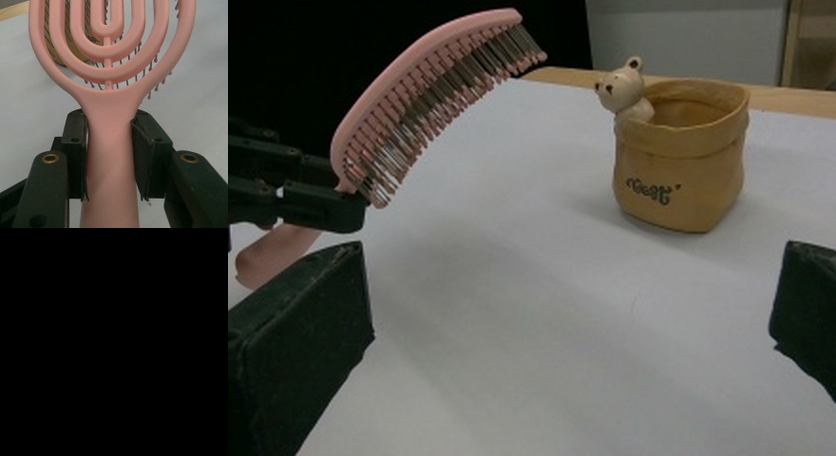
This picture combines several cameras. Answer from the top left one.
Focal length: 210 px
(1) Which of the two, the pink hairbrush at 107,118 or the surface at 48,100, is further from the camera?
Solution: The surface at 48,100, by depth.
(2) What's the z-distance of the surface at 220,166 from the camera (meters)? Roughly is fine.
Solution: It's about 0.19 m away.
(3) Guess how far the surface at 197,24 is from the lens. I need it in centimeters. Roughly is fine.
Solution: I'd estimate 35 cm.
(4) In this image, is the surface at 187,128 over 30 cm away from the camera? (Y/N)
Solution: N
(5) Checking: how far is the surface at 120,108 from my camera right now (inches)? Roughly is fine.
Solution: Roughly 4 in.
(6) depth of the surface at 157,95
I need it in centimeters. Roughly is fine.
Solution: It's roughly 24 cm from the lens.
